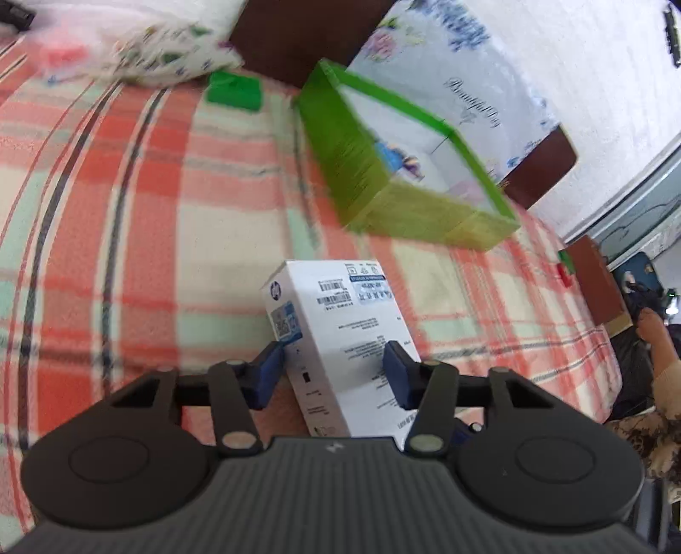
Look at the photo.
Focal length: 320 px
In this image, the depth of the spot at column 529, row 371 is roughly 0.330 m.
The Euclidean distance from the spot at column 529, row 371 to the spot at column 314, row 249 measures 0.311 m.
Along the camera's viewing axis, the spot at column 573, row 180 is 0.721 m out.
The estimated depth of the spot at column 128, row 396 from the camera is 0.073 m.
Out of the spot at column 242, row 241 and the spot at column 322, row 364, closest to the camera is the spot at column 322, row 364.
